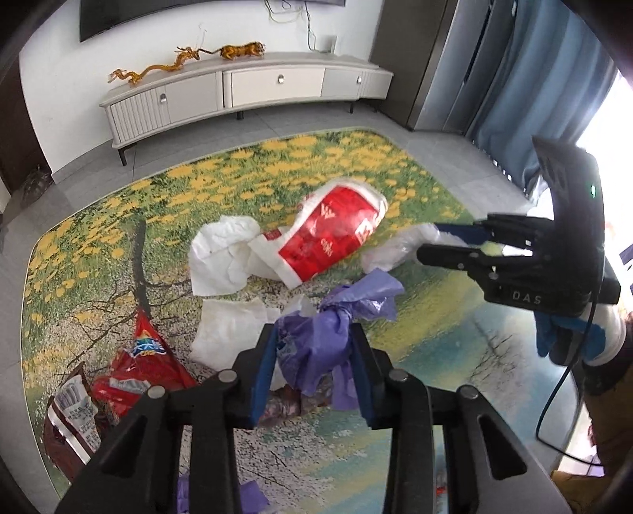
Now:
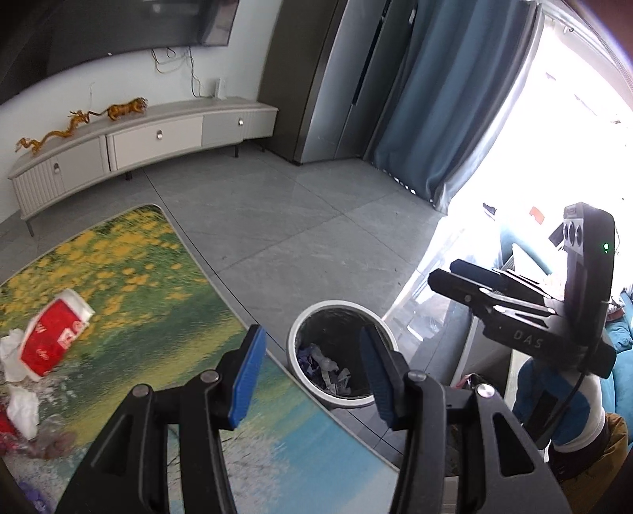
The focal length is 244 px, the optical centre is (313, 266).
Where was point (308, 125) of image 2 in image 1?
[425, 94]
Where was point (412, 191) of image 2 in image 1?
[509, 177]
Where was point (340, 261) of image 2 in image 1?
hidden
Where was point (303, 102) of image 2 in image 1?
[421, 72]
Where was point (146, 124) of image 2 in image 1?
[266, 67]
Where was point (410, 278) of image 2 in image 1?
hidden
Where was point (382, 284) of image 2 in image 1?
hidden
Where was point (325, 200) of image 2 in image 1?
[440, 168]
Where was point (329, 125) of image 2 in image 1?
[442, 99]
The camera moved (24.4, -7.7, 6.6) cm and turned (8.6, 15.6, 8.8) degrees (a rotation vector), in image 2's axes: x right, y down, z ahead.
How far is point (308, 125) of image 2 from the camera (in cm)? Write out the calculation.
In image 1: (425, 94)
Lens distortion: too large to triangulate
Depth: about 142.5 cm
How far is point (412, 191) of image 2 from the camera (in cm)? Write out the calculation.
In image 1: (509, 177)
Lens distortion: too large to triangulate
Depth: about 195.6 cm
